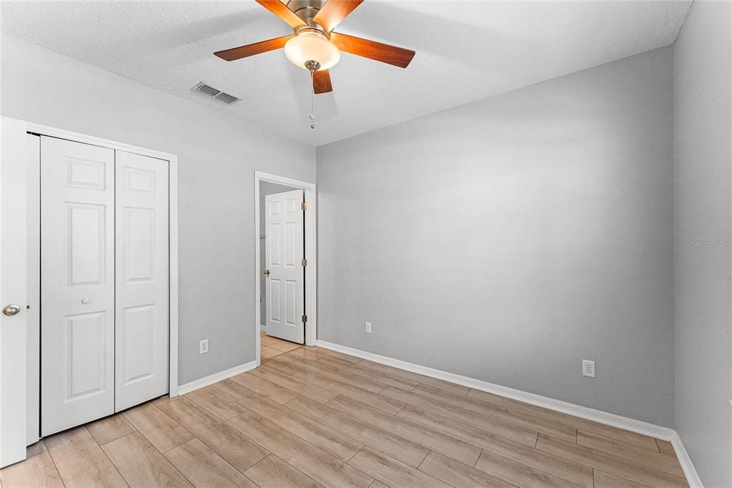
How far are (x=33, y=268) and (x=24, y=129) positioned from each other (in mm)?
890

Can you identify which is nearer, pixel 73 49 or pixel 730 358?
pixel 730 358

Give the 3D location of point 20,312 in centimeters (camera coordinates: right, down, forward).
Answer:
(-213, 42, 195)

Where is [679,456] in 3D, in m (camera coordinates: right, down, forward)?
(1.92, 1.30, 1.94)

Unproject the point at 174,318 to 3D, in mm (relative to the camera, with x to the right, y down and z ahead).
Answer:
(-1678, 655, 2781)

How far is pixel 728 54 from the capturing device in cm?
137

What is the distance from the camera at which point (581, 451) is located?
2014 millimetres

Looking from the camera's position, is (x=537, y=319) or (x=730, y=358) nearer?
(x=730, y=358)

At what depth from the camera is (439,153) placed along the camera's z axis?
3197 millimetres

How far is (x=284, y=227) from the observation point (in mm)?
4410

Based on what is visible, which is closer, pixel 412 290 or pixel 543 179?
pixel 543 179

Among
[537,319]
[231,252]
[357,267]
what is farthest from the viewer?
[357,267]

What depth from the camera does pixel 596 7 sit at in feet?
5.99

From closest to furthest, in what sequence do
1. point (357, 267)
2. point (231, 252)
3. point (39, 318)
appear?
point (39, 318) < point (231, 252) < point (357, 267)

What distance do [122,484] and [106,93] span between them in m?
2.65

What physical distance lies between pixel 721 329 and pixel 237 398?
317 centimetres

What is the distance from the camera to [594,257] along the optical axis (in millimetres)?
2396

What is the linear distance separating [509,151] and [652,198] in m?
1.06

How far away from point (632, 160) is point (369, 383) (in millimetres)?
2796

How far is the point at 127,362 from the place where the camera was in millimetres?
2529

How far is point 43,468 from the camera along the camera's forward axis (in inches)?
73.3

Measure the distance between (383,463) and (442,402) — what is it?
3.06 ft

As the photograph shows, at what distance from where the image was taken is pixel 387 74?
2.52 m
